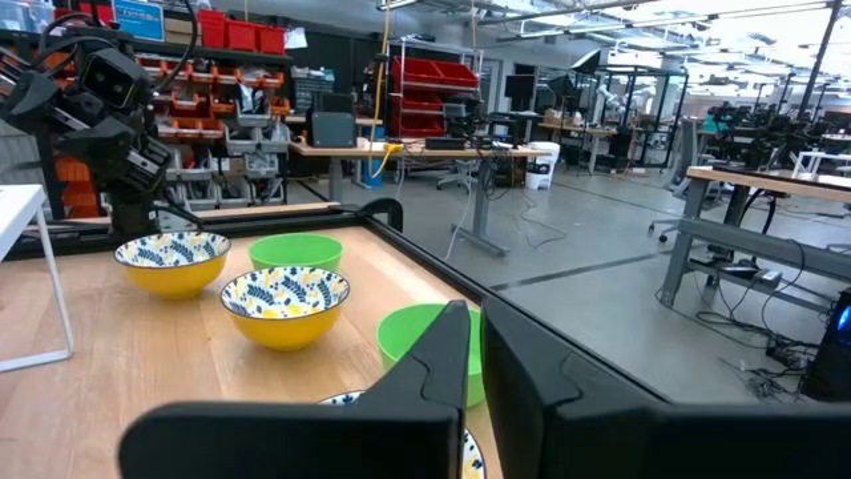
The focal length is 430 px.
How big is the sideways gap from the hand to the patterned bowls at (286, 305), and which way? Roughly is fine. 17 centimetres left
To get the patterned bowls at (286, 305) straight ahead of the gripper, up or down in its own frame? down
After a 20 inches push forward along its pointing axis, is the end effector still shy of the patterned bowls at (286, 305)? nope
